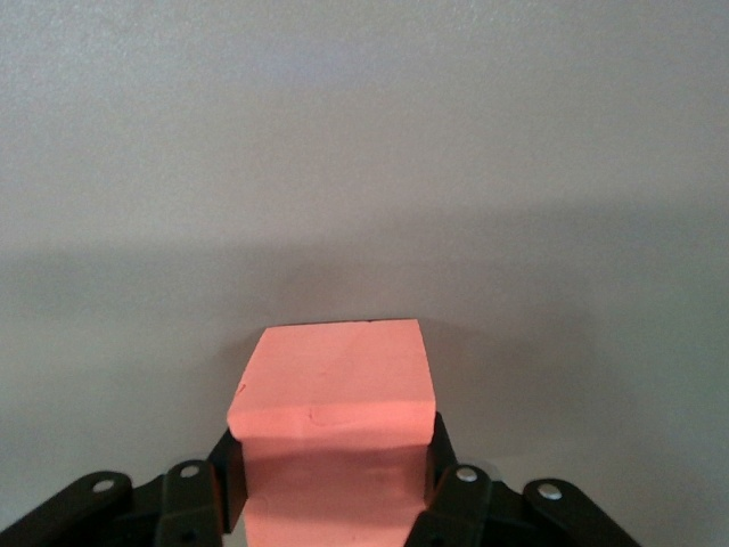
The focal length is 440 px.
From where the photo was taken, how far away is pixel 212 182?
17.0 centimetres

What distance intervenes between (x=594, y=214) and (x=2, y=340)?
0.26 m

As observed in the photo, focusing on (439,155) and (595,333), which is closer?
(439,155)

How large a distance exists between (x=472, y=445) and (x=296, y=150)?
15.7 cm

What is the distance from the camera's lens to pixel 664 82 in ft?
0.53

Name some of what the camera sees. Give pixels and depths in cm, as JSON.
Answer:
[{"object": "orange block", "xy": [335, 423], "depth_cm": 13.1}]

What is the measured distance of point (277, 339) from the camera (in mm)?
175

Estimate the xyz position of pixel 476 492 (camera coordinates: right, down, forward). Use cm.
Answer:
(2.6, 5.2, 10.7)

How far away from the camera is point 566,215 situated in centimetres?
17.8

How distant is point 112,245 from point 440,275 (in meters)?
0.13

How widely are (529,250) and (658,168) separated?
0.06 meters

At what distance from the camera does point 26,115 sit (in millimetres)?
162

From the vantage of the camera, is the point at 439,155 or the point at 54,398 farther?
the point at 54,398

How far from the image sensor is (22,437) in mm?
206

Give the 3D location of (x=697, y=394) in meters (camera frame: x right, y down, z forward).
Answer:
(0.156, 0.055, 0.207)

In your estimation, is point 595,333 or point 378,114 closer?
point 378,114

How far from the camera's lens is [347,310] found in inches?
7.44

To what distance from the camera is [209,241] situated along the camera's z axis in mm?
177
